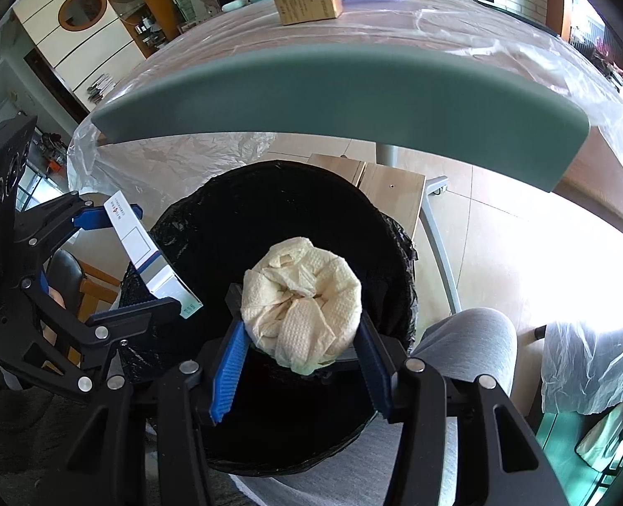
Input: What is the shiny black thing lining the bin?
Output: A plastic trash bag
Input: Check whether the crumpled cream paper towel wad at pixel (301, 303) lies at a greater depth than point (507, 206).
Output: no
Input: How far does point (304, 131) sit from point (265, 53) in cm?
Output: 3.7 cm
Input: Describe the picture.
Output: Black gripper jaws hold a crumpled cream cloth-like wad over a bin lined with a black bag, while another gripper holds a small white box nearby.
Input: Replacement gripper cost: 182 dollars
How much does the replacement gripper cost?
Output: 182 dollars
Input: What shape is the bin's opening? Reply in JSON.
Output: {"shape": "round"}
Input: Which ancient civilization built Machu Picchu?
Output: Machu Picchu was built by the Inca.
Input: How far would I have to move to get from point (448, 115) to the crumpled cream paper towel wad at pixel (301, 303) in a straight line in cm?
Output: 9.0 cm
